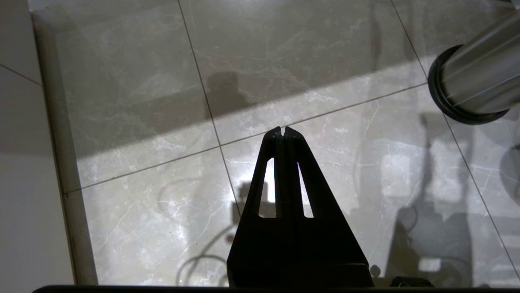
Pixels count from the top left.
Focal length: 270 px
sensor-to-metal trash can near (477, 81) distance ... 604 mm.
